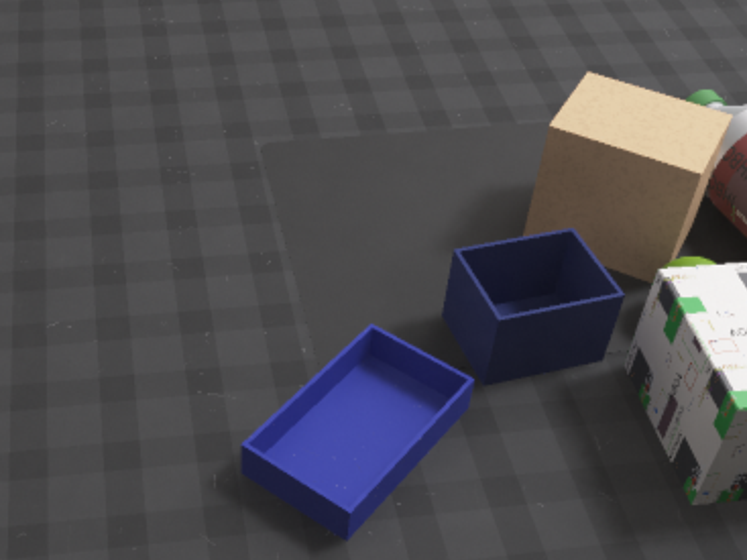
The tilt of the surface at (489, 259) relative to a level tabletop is 90 degrees.
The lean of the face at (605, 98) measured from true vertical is 90 degrees.
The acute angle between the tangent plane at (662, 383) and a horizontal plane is 90 degrees.
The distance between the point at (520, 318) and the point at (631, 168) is 12.7 cm.
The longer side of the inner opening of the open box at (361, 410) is 10.7 cm.
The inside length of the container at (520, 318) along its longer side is 6.9 cm.
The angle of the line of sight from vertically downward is 49 degrees.
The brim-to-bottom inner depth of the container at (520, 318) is 4.7 cm.
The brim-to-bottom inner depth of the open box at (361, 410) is 2.0 cm.
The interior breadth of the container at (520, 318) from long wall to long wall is 5.4 cm.
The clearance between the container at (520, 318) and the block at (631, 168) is 3.9 cm.
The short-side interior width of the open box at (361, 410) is 6.1 cm.
